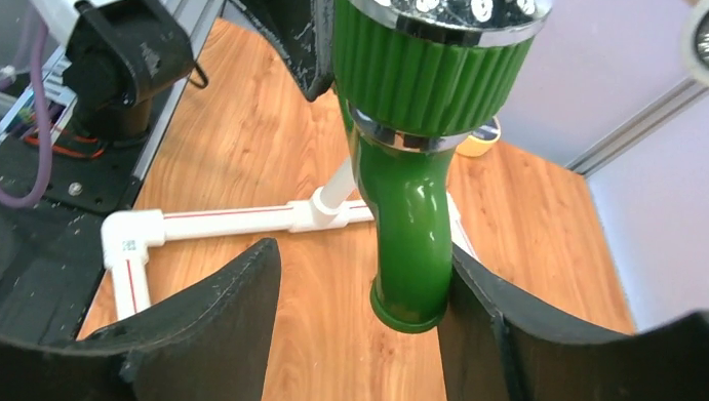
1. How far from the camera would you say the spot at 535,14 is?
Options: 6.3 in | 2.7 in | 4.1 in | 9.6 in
2.7 in
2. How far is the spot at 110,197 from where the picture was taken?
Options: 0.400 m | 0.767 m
0.400 m
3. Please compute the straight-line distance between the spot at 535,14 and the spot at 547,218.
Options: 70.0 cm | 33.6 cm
70.0 cm
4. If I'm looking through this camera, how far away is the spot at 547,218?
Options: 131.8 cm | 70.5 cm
70.5 cm
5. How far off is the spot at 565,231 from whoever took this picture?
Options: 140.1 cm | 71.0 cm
71.0 cm
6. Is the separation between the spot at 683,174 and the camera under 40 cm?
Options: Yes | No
No
